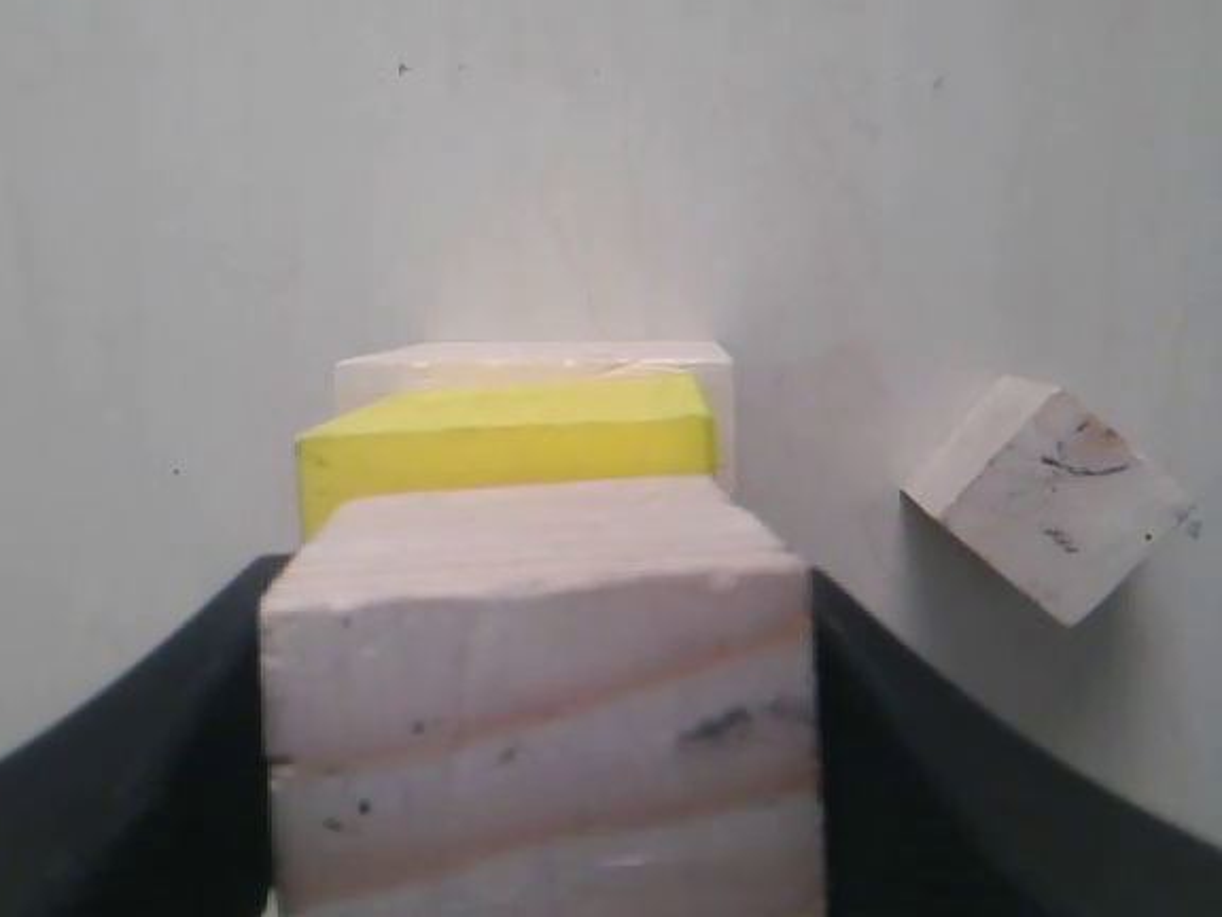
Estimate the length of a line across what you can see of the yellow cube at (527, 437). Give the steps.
Actual size ≈ 5.9 cm
Edge pixels: (300, 475), (708, 407)
Apparent size = √((708 − 300)² + (475 − 407)²) = 414 px
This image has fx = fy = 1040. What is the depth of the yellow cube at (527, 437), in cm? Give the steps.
Distance from the camera = focal length × actual size / apparent size = 1040 × 5.9 / 414 = 14.8 cm
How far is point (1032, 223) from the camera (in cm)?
26.7
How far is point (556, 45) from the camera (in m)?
0.280
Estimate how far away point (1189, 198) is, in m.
0.262
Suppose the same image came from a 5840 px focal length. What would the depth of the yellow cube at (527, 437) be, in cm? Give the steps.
Distance from the camera = focal length × actual size / apparent size = 5840 × 5.9 / 414 = 83.2 cm
